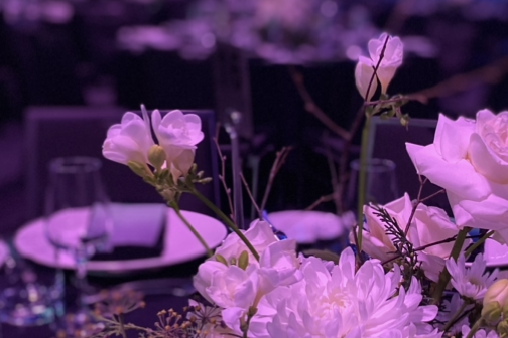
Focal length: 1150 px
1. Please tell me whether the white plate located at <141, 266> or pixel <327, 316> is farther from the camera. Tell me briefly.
The white plate located at <141, 266>, I'd say.
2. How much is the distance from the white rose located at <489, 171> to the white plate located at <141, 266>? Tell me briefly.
About 0.887 m, straight-line.
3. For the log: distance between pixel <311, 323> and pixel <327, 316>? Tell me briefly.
Roughly 0.010 m.
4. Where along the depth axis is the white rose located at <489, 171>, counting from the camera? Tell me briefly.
0.678 m or so.
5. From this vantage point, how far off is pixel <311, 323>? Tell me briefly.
Estimated at 0.656 m.
